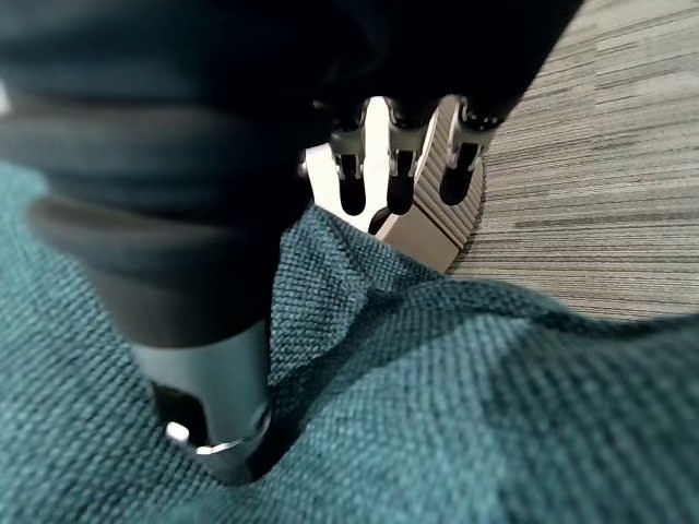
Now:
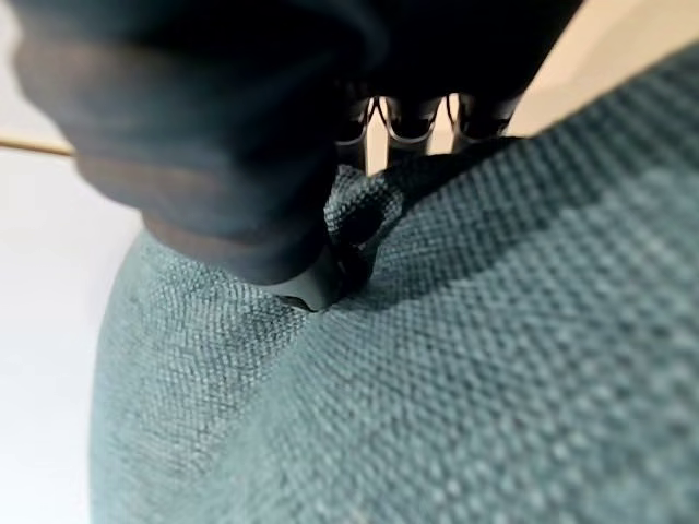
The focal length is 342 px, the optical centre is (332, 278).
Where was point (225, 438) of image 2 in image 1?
out of view
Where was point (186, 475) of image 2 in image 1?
out of view
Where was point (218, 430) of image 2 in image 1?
out of view
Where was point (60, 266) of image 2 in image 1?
out of view
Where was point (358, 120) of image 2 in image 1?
on the gripper
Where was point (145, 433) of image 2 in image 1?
out of view
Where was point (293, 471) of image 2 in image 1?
out of view
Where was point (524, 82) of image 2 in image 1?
on the gripper
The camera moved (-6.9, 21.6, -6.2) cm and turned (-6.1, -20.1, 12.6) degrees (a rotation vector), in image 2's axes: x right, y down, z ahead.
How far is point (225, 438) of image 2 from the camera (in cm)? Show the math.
Match in image 1: out of view, so can't triangulate
Depth by eye ≈ 10.9 cm
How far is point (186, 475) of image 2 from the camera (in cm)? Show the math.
Match in image 1: out of view, so can't triangulate
Depth by eye ≈ 11.7 cm
